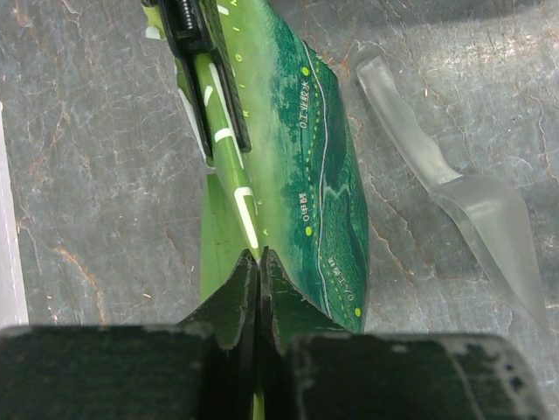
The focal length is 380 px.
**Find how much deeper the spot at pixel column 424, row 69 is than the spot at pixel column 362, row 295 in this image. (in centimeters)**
7.3 cm

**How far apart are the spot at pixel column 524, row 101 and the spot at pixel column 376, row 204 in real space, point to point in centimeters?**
12.9 cm

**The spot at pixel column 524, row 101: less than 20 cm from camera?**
no

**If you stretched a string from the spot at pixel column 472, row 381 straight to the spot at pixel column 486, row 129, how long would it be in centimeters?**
30.4 cm

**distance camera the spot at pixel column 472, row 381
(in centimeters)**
3.2 cm

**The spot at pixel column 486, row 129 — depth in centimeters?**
29.1 cm

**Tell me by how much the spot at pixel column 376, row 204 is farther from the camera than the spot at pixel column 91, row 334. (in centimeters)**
28.6 cm

